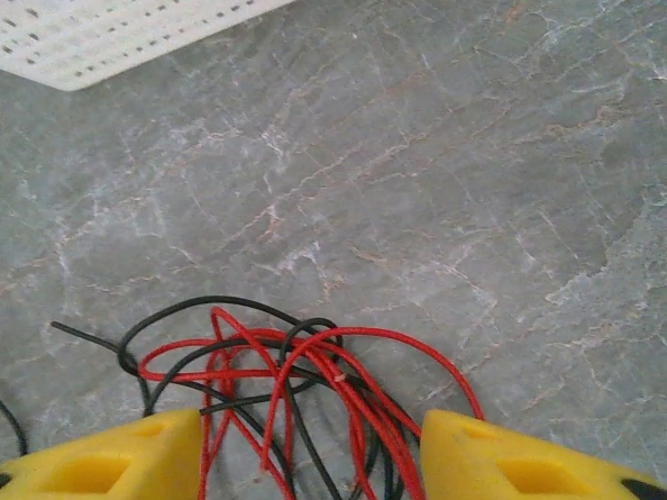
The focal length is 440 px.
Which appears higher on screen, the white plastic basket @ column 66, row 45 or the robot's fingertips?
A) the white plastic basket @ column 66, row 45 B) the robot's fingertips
A

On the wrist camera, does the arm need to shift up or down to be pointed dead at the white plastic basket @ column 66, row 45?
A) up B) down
A

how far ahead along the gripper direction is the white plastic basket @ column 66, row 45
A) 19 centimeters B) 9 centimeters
A

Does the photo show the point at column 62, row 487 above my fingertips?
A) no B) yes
A

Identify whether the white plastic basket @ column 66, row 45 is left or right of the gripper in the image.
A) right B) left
B

